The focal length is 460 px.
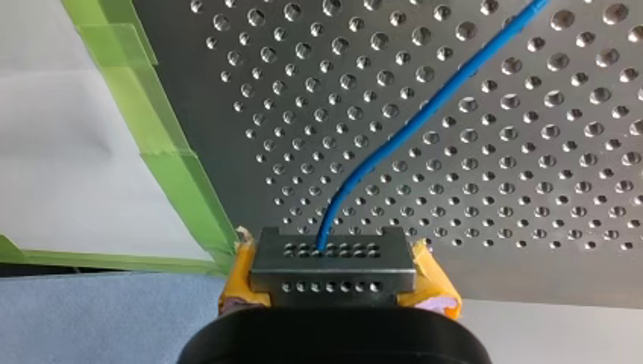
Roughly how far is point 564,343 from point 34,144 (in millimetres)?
459

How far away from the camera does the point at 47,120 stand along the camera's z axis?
1.091 feet

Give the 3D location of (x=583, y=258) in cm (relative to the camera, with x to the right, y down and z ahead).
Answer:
(17.3, 4.3, 30.6)

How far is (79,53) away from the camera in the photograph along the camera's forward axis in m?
0.280

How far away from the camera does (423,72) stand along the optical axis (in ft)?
0.776

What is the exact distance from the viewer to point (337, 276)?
0.330ft

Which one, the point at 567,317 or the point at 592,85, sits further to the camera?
the point at 567,317

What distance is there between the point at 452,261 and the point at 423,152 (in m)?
0.106

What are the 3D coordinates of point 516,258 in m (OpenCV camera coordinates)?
(0.135, 0.045, 0.321)

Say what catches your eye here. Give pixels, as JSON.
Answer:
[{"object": "blue cable", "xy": [410, 129]}]

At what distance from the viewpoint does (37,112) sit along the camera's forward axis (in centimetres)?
33.0

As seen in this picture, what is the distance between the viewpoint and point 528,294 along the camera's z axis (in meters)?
0.347

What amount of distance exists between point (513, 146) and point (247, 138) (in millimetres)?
161

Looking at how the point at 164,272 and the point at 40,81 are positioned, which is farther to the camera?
the point at 164,272

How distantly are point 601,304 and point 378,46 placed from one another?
256mm

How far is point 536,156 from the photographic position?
257mm

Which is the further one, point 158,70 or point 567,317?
point 567,317

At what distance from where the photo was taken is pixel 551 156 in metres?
0.259
